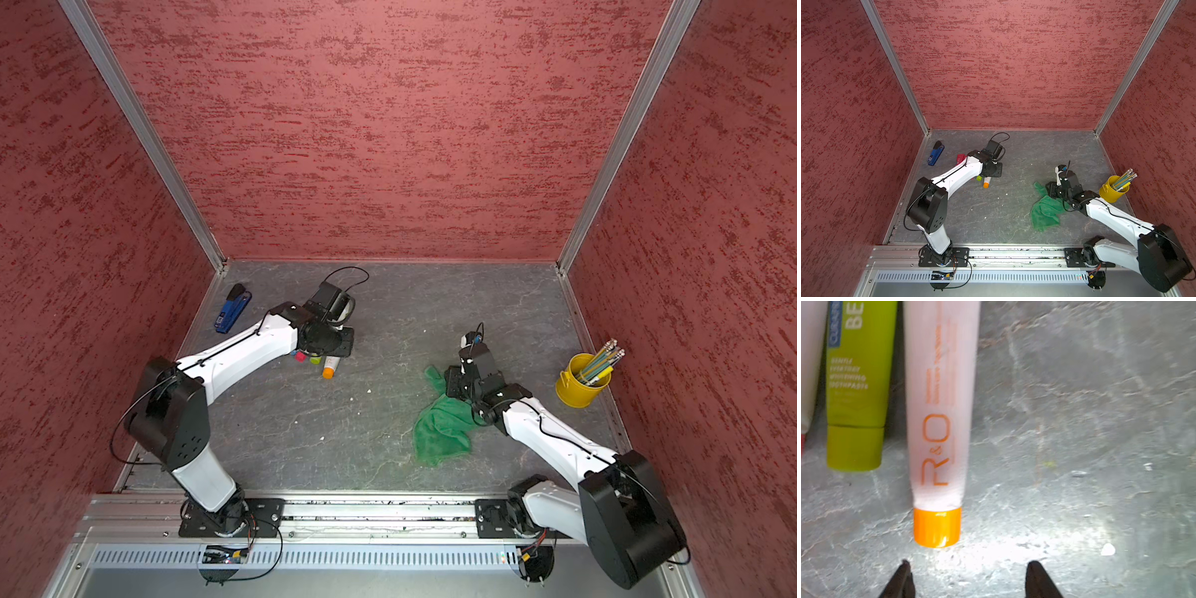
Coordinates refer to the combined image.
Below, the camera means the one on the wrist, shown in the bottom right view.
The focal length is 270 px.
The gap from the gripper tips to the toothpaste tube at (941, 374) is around 3.7 in.
